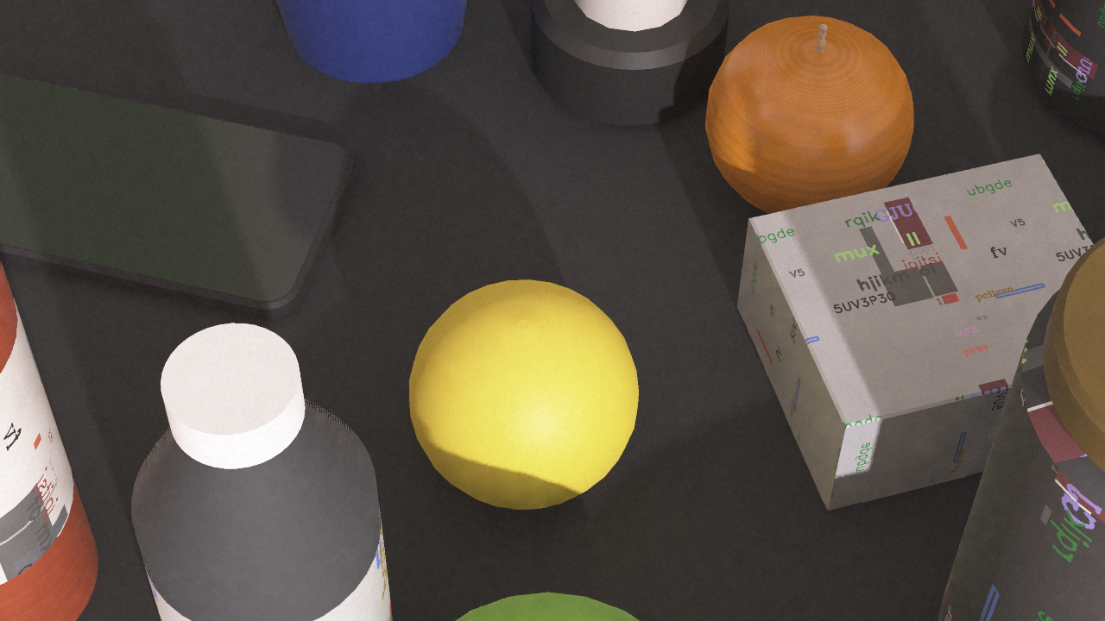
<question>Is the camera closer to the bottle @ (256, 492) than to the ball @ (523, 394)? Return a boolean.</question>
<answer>True</answer>
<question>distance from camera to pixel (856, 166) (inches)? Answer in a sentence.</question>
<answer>From the viewpoint of this photo, pixel (856, 166) is 24.6 inches away.</answer>
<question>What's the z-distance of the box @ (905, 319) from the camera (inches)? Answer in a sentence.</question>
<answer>The box @ (905, 319) lies at roughly 22.9 inches from the camera.</answer>
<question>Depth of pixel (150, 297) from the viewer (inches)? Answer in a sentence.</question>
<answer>Pixel (150, 297) lies at roughly 25.3 inches from the camera.</answer>
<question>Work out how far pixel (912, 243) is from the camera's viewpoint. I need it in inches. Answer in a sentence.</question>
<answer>The distance from the camera to pixel (912, 243) is 23.6 inches.</answer>
